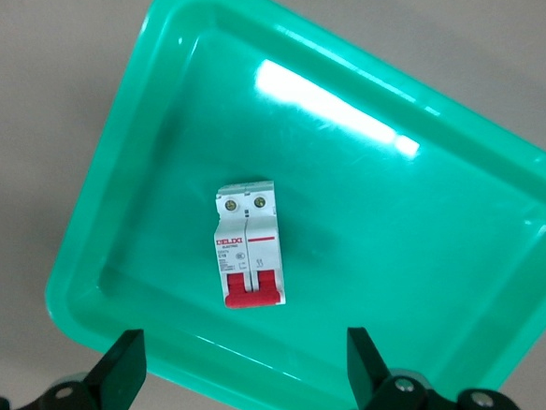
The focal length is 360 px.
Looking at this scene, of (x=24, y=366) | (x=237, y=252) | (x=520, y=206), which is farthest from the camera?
(x=24, y=366)

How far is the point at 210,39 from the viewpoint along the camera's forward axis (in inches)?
9.20

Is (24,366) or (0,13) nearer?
(0,13)

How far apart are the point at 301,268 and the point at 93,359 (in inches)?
7.50

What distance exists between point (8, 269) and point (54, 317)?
0.200 ft

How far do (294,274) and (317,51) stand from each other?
6.20 inches

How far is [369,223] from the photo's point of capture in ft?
0.871

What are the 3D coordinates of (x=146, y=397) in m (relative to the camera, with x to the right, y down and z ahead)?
(-0.108, 0.164, 0.306)

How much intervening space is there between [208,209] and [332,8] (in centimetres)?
15.7

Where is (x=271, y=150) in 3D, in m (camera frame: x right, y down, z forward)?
(-0.001, -0.038, 0.252)

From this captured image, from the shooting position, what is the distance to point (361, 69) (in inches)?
8.32

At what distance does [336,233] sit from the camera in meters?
0.268

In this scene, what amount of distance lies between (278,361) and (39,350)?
0.197 metres

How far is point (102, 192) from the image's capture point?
0.234 meters

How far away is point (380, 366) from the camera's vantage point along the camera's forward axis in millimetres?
118

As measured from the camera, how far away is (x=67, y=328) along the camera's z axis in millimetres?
257

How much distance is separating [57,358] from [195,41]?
0.274m

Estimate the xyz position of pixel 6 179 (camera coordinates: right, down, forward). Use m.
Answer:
(-0.194, -0.019, 0.259)

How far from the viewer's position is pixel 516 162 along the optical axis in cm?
22.8

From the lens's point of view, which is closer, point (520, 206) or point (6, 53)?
point (6, 53)

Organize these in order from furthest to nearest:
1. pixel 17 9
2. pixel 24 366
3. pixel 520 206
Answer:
pixel 24 366
pixel 520 206
pixel 17 9

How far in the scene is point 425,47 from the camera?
236mm
